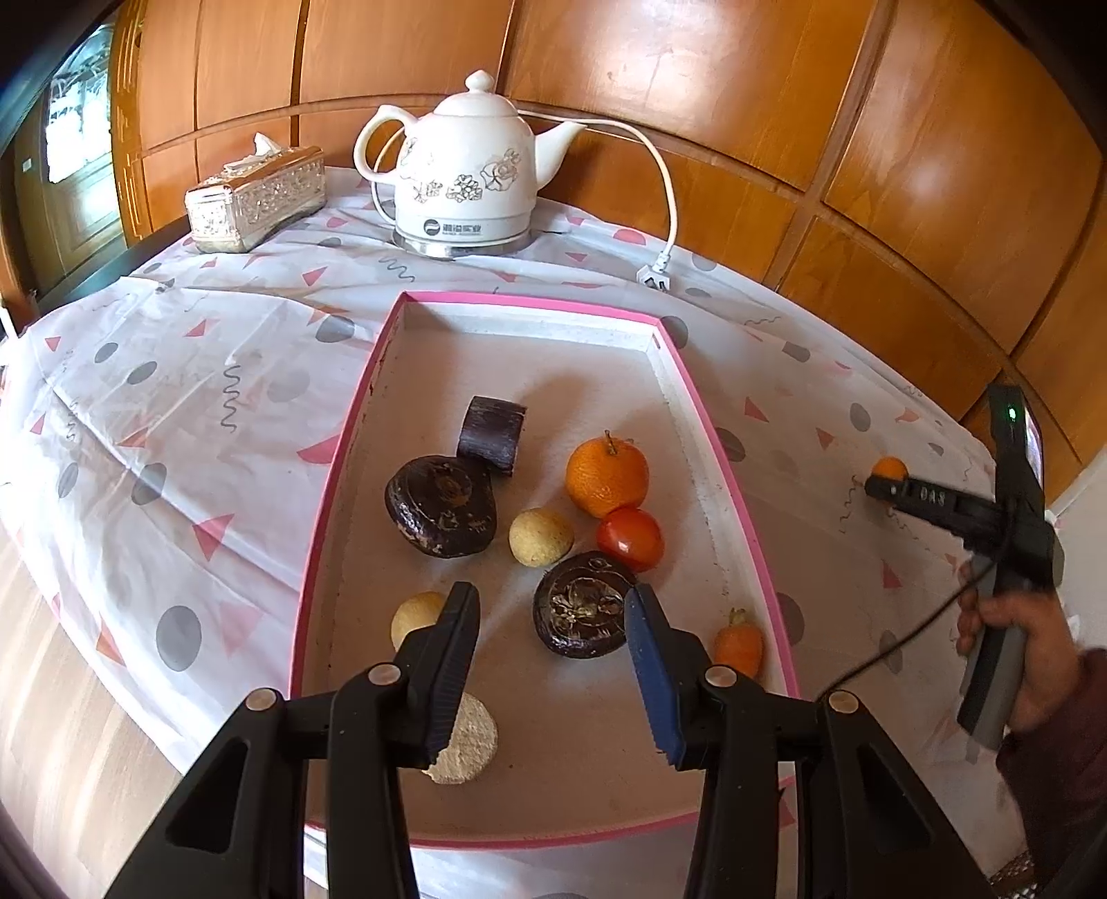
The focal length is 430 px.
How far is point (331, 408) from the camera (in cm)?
22.1
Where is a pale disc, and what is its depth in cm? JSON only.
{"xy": [468, 740], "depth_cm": 11.3}
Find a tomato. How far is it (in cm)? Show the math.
Position in the image: (630, 538)
Endpoints: (605, 518), (663, 557)
Size in the image = sqrt((663 - 605)**2 + (557 - 518)**2) = 70 px
Real size ~ 3.0 cm
Distance from the camera = focal length * real size / size in the image = 430 * 3.0 / 70 = 18.4 cm
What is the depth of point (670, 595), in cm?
18.4
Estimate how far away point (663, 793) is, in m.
0.13
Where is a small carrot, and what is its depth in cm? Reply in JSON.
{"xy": [739, 642], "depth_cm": 15.5}
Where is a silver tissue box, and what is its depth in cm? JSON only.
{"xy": [257, 198], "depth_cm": 31.2}
